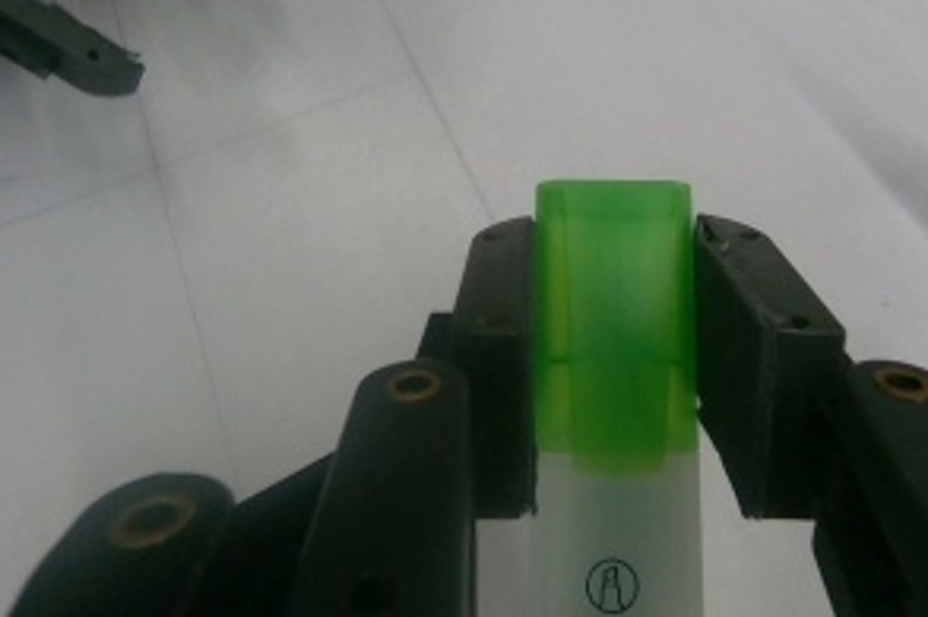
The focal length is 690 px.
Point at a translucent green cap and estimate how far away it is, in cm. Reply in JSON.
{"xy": [612, 226], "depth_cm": 9.2}
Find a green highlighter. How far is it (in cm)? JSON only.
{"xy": [616, 558], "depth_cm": 7.7}
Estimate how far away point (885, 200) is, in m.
0.214
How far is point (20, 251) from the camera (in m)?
0.212
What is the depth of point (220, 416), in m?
0.188
